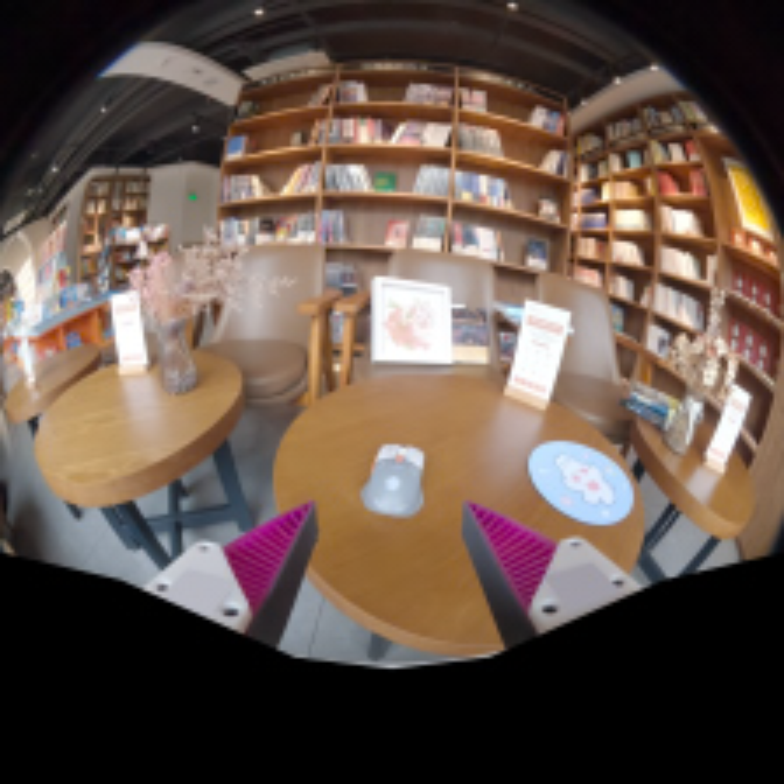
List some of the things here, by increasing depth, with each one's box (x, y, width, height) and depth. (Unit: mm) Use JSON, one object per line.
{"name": "gray computer mouse", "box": [360, 458, 64, 60], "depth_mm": 327}
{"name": "round blue mouse pad", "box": [528, 441, 106, 84], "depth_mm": 386}
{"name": "glass vase", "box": [158, 318, 38, 78], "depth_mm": 497}
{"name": "white sign card", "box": [504, 301, 66, 109], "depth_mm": 567}
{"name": "white framed picture", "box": [371, 276, 81, 88], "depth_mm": 1029}
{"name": "brown leather chair", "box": [536, 273, 94, 171], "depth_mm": 1065}
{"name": "book", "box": [452, 304, 38, 60], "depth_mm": 1089}
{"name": "brown leather chair", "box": [336, 248, 168, 137], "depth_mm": 1154}
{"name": "brown leather chair", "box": [203, 245, 137, 161], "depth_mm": 1176}
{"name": "book", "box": [371, 172, 25, 20], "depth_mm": 1782}
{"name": "book", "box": [525, 238, 25, 32], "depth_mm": 1852}
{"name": "book", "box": [385, 220, 25, 28], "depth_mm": 1989}

